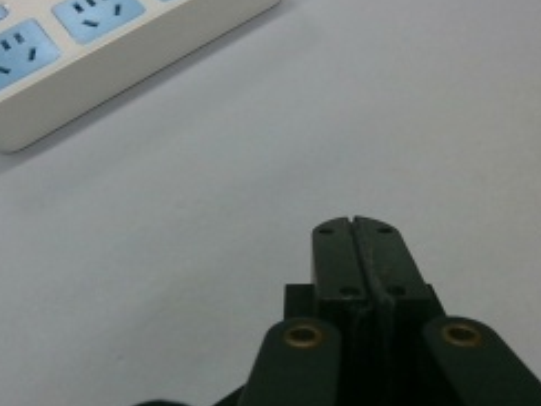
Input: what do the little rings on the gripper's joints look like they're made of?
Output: They look like brass or a similar gold-coloured metal.
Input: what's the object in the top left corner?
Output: A power strip
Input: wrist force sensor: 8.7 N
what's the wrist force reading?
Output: 8.7 N
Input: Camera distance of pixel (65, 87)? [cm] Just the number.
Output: 22.1
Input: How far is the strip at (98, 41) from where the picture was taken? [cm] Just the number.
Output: 22.0
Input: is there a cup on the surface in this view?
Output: No, there's no cup in view.
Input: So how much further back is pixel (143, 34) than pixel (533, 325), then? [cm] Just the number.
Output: 6.3
